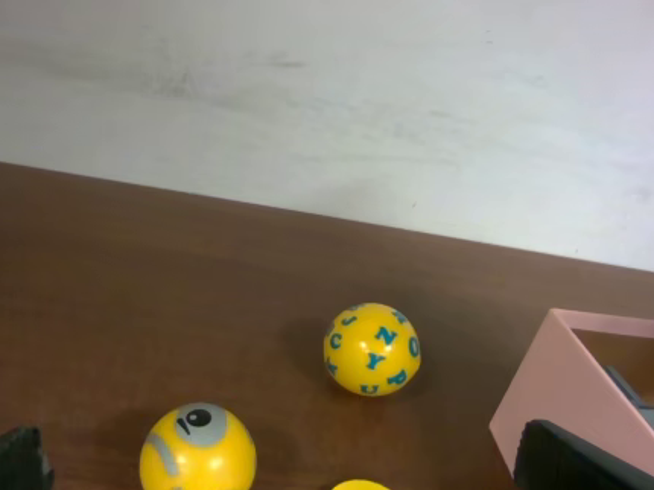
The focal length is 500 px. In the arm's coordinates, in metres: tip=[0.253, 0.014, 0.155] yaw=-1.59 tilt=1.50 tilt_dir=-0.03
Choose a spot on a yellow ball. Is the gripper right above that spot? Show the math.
Yellow ball: at (371, 347)
Spot straight below the gripper: below the picture
Gap right in the picture ≈ 0.073 m
Gap up in the picture ≈ 0.186 m
Picture right, in the arm's axes = (cos(yaw), sin(yaw)) = (cos(-1.59), sin(-1.59)) = (-0.019, -1.000)
Picture up, in the arm's axes = (-sin(yaw), cos(yaw)) = (1.000, -0.019)
Move = gap right * picture right + gap up * picture up = 0.073 * (-0.019, -1.000) + 0.186 * (1.000, -0.019) = (0.185, -0.077) m
New position = tip + move = (0.253, 0.014) + (0.185, -0.077) = (0.438, -0.063) m
Distance to move = sqrt(0.185^2 + (-0.077)^2) = 0.200 m
Lined up (within 0.02 m)? 0.200 >= 0.02, so no
